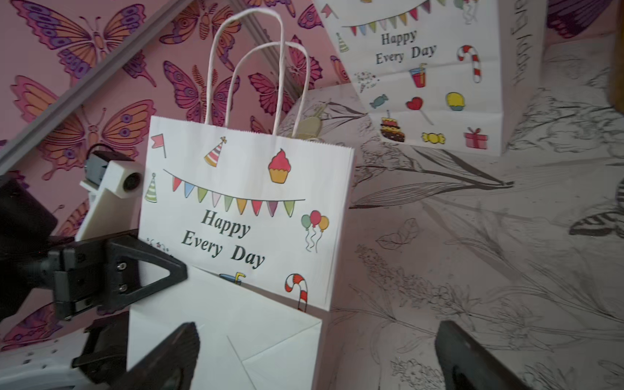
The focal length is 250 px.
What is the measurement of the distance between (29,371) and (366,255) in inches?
18.75

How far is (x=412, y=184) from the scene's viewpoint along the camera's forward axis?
407 millimetres

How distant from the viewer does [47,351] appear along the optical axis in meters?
0.351

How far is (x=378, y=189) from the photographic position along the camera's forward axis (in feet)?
1.446

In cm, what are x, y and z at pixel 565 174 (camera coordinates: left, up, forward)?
(-30.8, 2.3, 29.6)

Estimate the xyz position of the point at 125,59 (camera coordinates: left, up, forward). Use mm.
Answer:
(434, 295, 586)

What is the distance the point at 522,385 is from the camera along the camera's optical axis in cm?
6.3

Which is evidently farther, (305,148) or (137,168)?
(137,168)

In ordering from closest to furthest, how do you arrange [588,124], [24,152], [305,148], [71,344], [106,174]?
1. [305,148]
2. [106,174]
3. [588,124]
4. [71,344]
5. [24,152]

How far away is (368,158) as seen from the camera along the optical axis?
0.500 meters

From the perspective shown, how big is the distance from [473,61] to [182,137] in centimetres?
32.7

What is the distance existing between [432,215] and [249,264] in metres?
0.270

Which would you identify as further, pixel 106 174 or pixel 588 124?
pixel 588 124

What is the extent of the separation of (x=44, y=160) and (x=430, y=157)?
78.1cm

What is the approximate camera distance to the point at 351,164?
0.635 feet

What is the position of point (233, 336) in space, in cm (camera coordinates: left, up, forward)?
(7.3, -12.2, 22.9)

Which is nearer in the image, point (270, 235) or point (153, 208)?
point (270, 235)

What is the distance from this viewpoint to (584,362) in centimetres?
20.9

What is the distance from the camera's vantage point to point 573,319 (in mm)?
225

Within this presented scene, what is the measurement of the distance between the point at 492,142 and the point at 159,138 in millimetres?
416

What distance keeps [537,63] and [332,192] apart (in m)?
0.385

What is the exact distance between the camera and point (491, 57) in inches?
10.60

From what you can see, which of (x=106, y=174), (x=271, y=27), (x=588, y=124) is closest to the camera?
(x=106, y=174)
